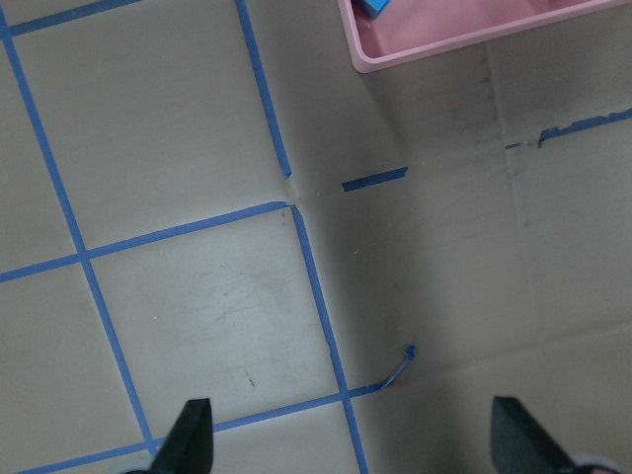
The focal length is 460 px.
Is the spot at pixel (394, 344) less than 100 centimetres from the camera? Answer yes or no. Yes
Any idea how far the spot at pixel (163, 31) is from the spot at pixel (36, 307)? Approx. 33.6 centimetres
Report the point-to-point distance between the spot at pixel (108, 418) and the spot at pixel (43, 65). Approx. 40.0 centimetres
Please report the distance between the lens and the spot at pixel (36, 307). Approx. 51.5 centimetres
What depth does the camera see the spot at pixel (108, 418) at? Approx. 54.1 centimetres
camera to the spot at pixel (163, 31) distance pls Approx. 46.7 centimetres
